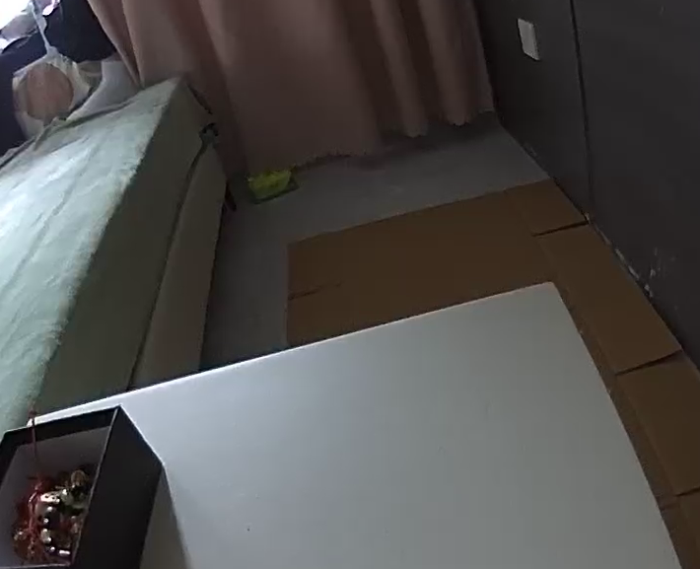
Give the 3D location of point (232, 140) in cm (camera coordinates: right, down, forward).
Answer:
(-33.4, -42.5, 170.9)

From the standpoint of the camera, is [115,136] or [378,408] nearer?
[378,408]

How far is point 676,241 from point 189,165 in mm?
1003

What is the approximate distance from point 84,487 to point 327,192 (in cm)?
138.1

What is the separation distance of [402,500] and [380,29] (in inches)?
57.12

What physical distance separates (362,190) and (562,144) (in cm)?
55.8

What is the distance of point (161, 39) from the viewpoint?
59.01 inches

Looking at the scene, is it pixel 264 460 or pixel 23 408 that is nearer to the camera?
pixel 264 460

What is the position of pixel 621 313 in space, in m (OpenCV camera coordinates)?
(0.469, 0.033, 0.985)

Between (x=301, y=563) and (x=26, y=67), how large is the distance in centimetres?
180.2

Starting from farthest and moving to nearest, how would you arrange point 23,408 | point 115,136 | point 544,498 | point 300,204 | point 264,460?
point 300,204 → point 115,136 → point 23,408 → point 264,460 → point 544,498

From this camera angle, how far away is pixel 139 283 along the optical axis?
866 mm

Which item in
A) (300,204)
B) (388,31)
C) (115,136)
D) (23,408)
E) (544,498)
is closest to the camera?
(544,498)

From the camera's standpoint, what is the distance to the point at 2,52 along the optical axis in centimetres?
163.3

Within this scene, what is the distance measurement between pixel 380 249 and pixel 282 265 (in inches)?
9.10

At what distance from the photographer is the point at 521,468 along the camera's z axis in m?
0.296

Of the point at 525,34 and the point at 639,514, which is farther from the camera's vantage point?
the point at 525,34

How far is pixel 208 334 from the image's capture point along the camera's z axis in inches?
50.16

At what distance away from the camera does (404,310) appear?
115.1cm

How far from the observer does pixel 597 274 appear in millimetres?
1086

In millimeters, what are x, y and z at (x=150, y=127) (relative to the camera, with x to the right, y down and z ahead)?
(-402, -336, 1181)

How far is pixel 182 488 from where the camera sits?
0.352 m

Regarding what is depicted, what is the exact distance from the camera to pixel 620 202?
3.381ft
